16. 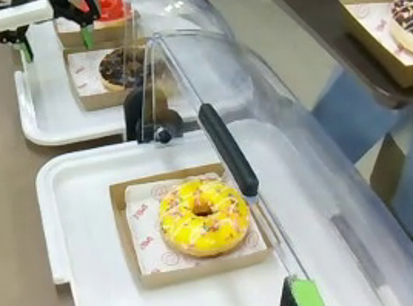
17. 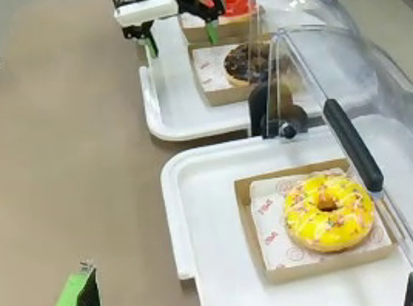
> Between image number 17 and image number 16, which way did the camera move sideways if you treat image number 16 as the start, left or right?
left
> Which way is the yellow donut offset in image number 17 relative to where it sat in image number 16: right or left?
right
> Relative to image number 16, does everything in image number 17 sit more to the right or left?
right
